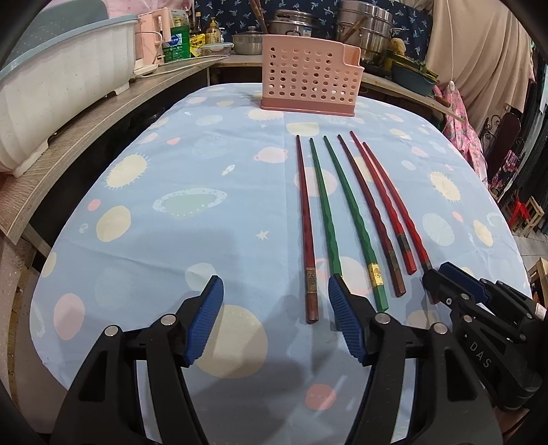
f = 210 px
### Please tell me the depth of pixel (365, 127) as seen from the camera. Report lengths in inches. Tell me briefly.
Roughly 12.9 in from the viewpoint.

### What's the camera depth reading for pixel (438, 281) (inches)? Tell me briefly.
Around 5.0 in.

### For my depth test, please say which of pixel (153, 286) and pixel (242, 118) is the farther object. Tell me briefly.
Pixel (242, 118), it's more distant.

### I need to know which is nearer the camera, pixel (180, 316) or pixel (427, 325). Tell me briefly.
Pixel (180, 316), I think.

### Is pixel (189, 201) less than 20 in away from where the picture was taken? Reply YES or NO.
YES.

